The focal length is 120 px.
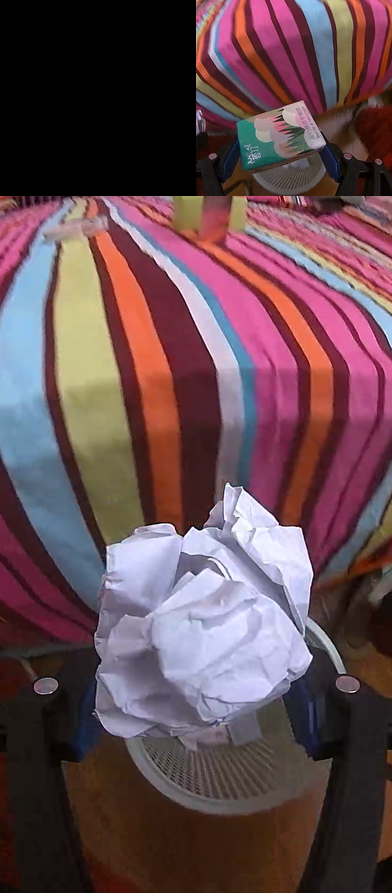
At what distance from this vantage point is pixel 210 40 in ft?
0.470

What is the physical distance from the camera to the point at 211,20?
17.5 centimetres

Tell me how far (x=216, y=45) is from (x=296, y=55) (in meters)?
0.124

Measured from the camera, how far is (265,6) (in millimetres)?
130

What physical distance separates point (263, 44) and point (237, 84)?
9.2 centimetres

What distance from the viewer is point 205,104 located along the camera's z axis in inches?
8.48

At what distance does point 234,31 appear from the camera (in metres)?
0.132

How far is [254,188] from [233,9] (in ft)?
2.514

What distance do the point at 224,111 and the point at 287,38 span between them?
0.229m

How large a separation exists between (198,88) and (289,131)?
20.4cm

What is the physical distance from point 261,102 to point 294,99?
72 mm

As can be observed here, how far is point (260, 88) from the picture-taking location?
0.211m

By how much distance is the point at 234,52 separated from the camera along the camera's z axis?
0.141m

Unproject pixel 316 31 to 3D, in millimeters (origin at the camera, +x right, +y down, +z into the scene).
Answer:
(32, -87, 134)

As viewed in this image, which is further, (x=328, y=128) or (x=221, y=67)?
(x=328, y=128)

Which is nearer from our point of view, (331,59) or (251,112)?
(331,59)

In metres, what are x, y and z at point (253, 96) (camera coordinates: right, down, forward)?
(-0.081, -0.004, 0.225)

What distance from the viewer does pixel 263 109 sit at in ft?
0.910

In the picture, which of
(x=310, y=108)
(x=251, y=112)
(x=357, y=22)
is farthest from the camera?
(x=310, y=108)

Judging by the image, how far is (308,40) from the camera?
0.144m

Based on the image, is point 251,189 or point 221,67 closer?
point 221,67

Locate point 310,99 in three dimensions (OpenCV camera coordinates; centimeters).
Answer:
(3.9, 0.3, 27.4)

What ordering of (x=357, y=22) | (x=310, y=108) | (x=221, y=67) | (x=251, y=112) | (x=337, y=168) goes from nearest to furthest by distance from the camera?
(x=337, y=168) → (x=357, y=22) → (x=221, y=67) → (x=251, y=112) → (x=310, y=108)
